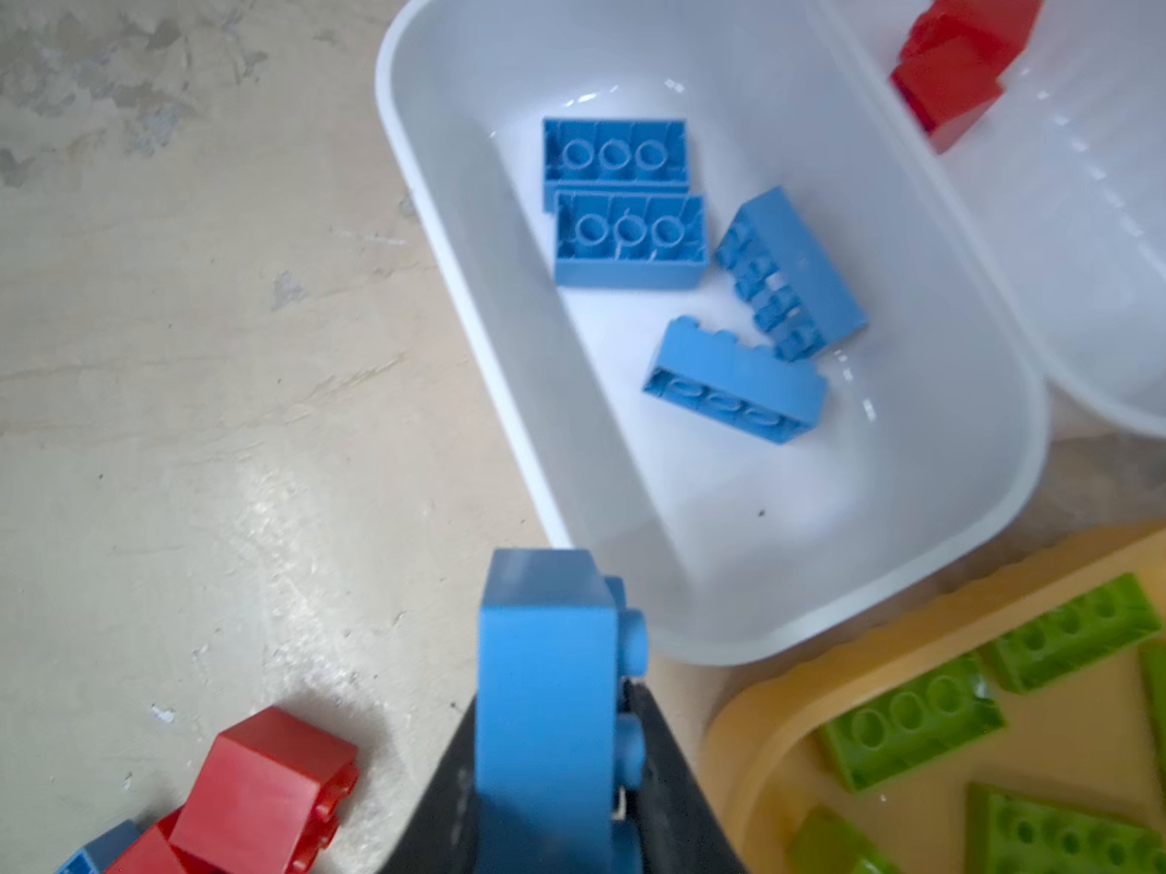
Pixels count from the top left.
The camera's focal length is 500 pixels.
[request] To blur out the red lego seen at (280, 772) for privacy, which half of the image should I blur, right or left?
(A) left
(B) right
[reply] A
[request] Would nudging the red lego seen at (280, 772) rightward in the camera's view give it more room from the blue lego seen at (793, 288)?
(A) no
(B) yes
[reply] A
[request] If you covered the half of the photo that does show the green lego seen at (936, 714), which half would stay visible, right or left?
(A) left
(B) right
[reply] A
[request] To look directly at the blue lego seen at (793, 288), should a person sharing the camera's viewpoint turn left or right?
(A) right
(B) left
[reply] A
